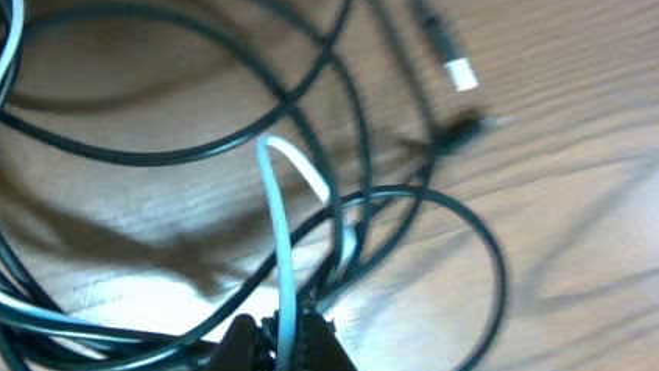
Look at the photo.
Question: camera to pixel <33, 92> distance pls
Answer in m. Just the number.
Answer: 0.173

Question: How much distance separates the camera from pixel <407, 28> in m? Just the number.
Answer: 0.219

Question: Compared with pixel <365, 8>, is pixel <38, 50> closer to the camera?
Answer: Yes.

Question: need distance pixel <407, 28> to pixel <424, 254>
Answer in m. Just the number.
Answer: 0.101

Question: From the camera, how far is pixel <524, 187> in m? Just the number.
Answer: 0.252

